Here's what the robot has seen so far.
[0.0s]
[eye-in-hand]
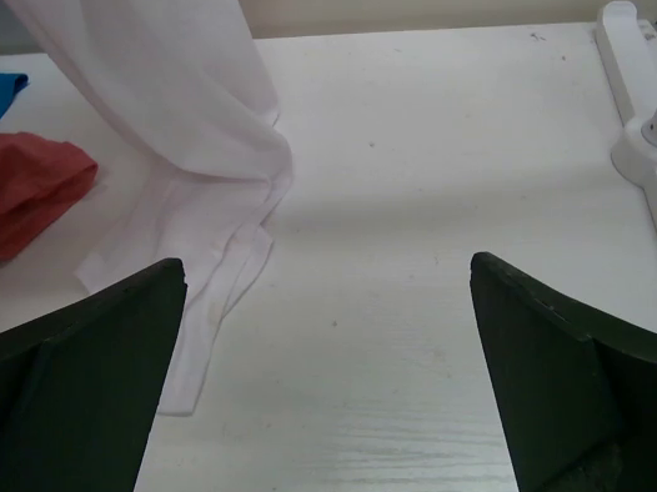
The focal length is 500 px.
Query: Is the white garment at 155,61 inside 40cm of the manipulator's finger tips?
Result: yes
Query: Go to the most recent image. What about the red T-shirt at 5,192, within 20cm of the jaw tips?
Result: no
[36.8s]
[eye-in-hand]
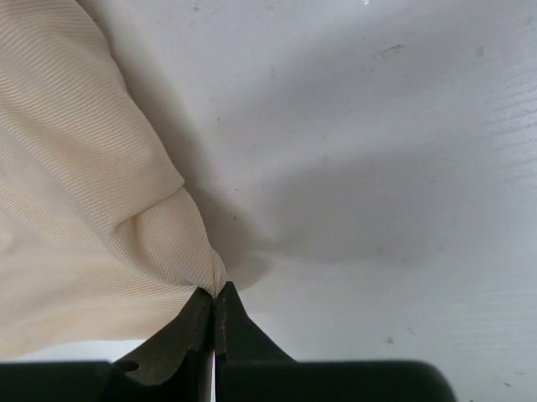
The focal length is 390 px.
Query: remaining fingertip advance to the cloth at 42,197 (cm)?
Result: 4.2cm
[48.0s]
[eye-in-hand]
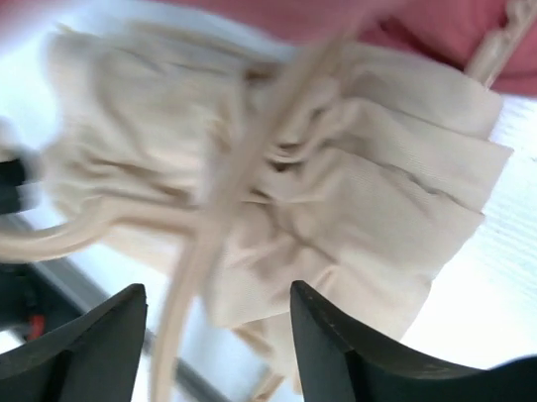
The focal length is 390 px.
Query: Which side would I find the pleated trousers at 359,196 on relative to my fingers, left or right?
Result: right
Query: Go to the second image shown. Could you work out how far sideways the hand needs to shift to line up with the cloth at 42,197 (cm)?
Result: 7.7cm to the left
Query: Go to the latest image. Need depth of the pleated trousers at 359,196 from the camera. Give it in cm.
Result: 22.3cm
